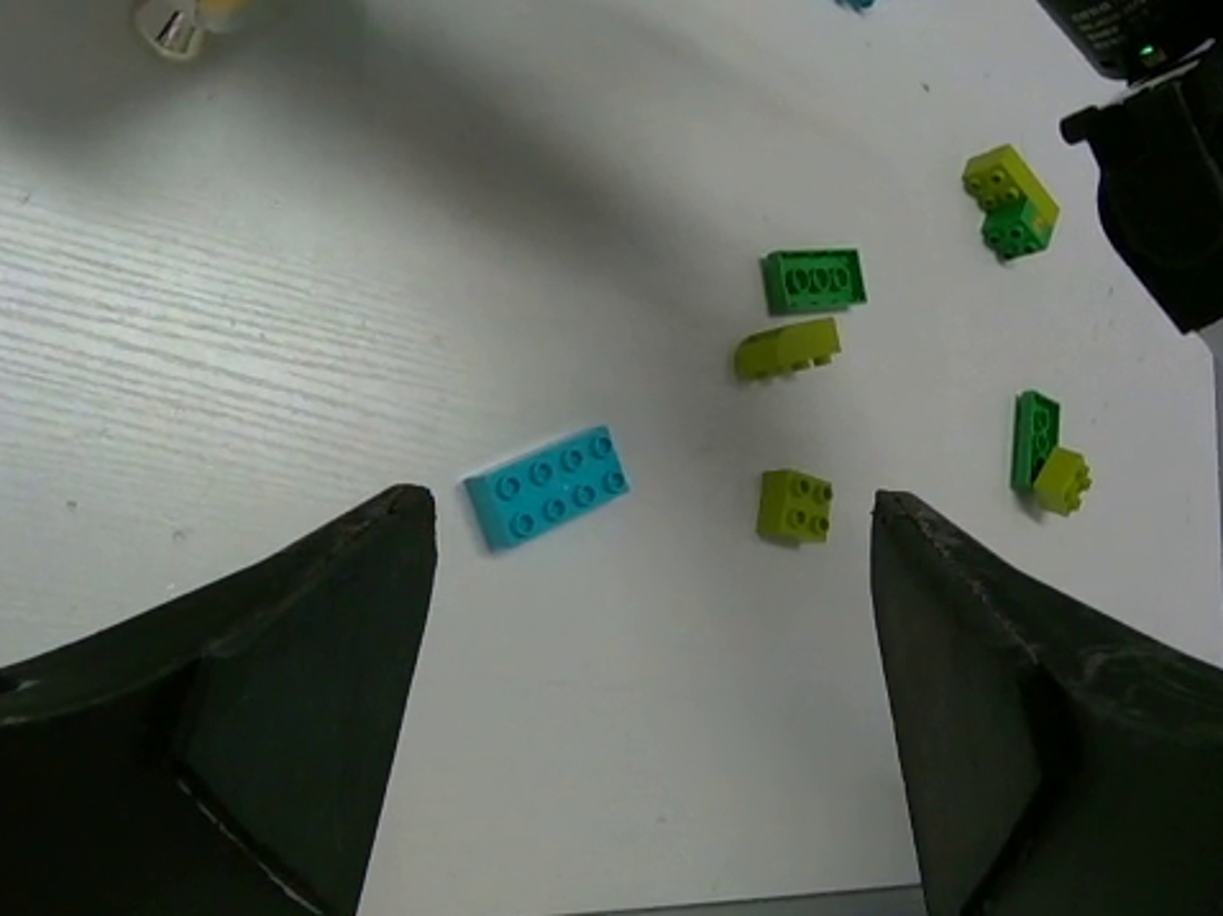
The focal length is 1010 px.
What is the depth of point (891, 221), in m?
0.610
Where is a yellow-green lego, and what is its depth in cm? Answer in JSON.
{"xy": [791, 349], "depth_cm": 50.4}
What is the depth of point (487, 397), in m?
0.427
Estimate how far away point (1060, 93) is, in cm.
75.7
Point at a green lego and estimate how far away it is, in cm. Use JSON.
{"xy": [796, 502], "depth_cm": 50.7}
